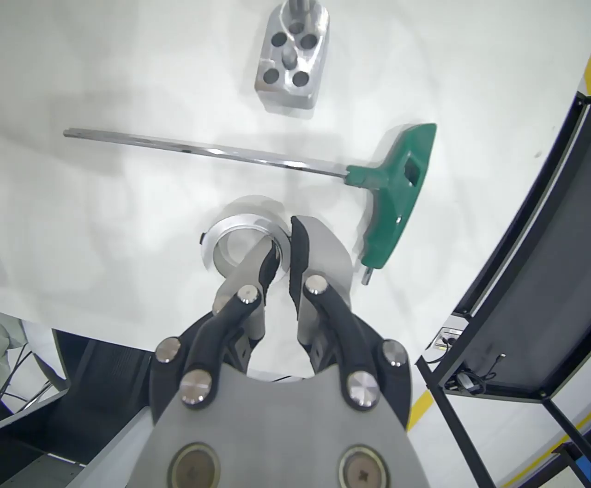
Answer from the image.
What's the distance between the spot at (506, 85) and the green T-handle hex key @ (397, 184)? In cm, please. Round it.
8 centimeters.

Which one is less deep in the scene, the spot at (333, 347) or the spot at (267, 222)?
The spot at (333, 347).

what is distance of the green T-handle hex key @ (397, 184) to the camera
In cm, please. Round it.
11 centimeters.

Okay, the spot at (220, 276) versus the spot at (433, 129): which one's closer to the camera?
The spot at (433, 129).

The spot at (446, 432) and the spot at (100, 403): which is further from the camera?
The spot at (446, 432).

